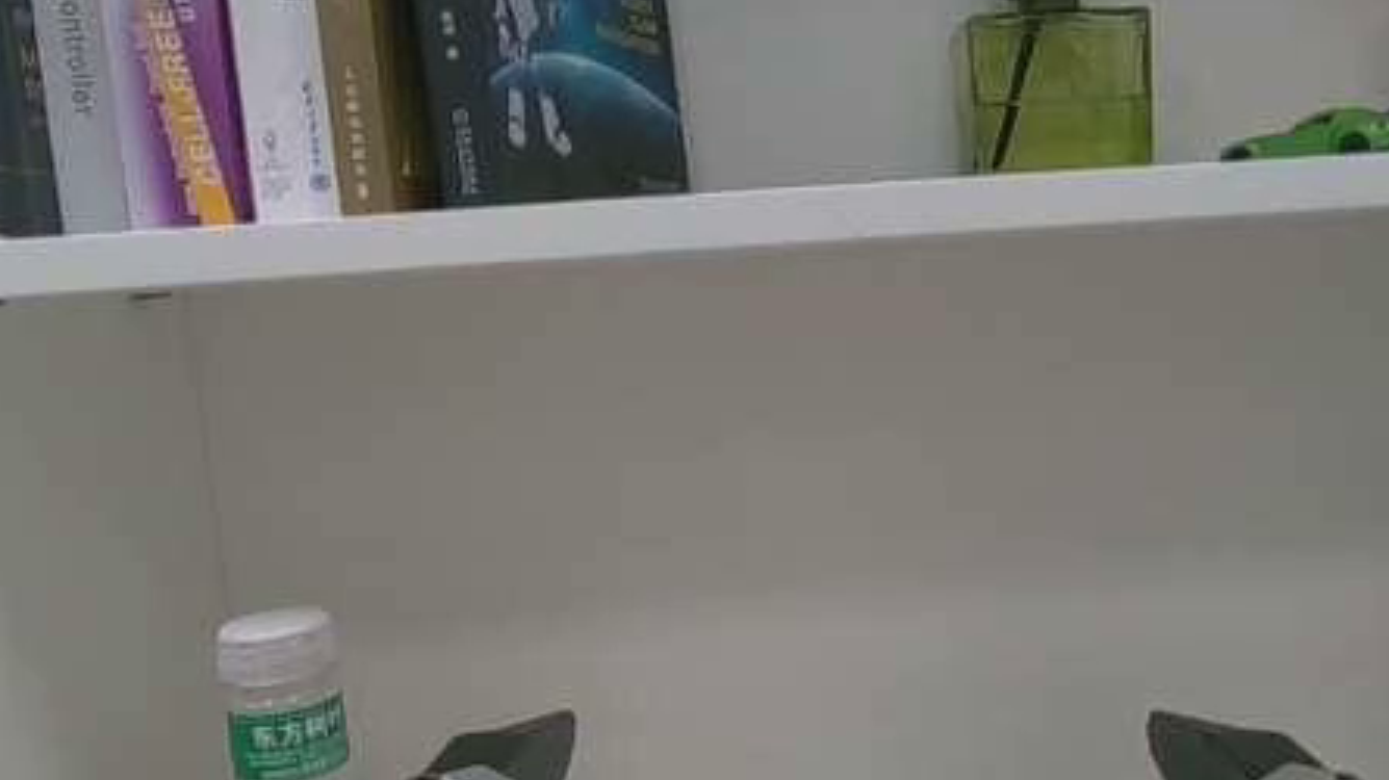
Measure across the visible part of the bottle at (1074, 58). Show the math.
Actual size: about 9.3 cm
Opposite edges: (959, 63), (1149, 56)
Size in the image = sqrt((1149 - 959)^2 + (63 - 56)^2) = 190 px
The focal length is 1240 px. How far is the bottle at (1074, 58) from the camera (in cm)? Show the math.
Depth = focal length * actual size / size in the image = 1240 * 9.3 / 190 = 60.7 cm
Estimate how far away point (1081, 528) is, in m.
0.68
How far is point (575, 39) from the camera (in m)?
0.51
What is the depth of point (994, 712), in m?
0.69
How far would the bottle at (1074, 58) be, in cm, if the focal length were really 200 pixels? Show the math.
Depth = focal length * actual size / size in the image = 200 * 9.3 / 190 = 9.8 cm
